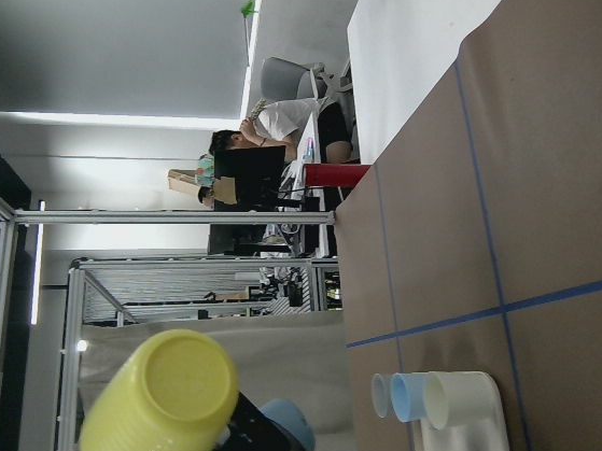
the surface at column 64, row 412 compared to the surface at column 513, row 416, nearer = surface at column 513, row 416
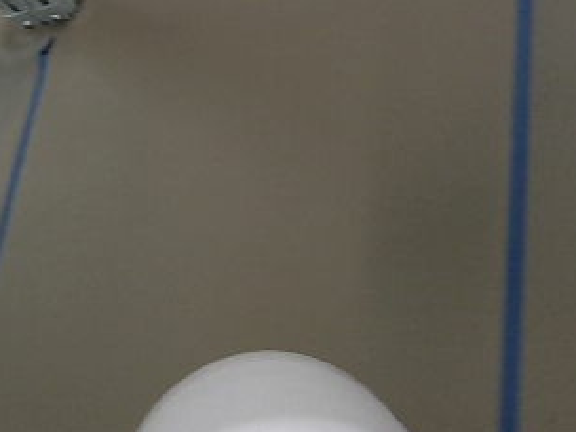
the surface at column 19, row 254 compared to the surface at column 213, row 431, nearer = surface at column 213, row 431
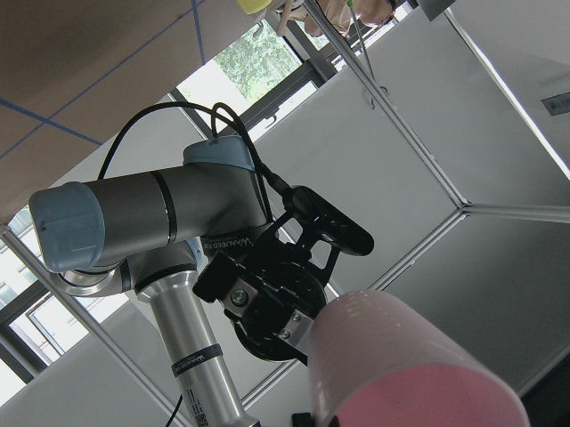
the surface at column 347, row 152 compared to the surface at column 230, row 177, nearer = surface at column 230, row 177
